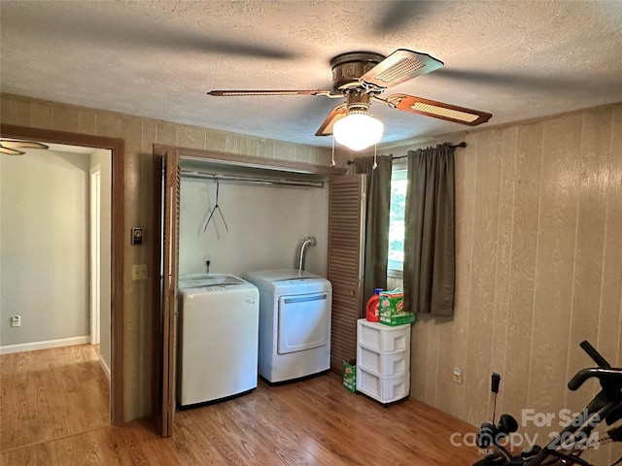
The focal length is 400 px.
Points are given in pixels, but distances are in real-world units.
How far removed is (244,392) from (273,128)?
2.31m

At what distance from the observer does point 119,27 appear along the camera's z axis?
1.48 meters

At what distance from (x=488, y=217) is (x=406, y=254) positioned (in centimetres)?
74

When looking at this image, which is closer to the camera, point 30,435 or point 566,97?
point 566,97

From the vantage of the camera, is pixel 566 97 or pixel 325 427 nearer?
pixel 566 97

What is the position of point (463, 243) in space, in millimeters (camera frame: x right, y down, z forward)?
(1209, 81, 3139)

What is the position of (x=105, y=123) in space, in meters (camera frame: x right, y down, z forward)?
(-1.47, -0.78, 2.82)

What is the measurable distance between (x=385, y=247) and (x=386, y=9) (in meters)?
2.59

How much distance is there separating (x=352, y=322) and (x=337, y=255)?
2.22ft

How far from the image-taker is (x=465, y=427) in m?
3.07

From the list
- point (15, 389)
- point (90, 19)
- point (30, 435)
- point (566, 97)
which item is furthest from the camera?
point (15, 389)

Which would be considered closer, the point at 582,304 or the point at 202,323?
the point at 582,304

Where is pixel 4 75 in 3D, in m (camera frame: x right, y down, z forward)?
(-1.63, -0.84, 2.09)

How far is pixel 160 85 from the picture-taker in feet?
7.18

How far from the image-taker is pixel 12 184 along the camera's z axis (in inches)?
169

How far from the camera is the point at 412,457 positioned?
2648mm

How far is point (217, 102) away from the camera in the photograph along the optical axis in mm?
2480

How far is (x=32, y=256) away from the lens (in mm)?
4441

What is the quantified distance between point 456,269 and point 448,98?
1.45m

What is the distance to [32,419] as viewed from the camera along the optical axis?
3.01 meters

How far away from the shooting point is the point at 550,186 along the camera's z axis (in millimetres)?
2605

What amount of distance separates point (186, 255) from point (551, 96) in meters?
3.25

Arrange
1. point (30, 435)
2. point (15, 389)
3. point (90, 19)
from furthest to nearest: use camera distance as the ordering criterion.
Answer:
point (15, 389) > point (30, 435) > point (90, 19)
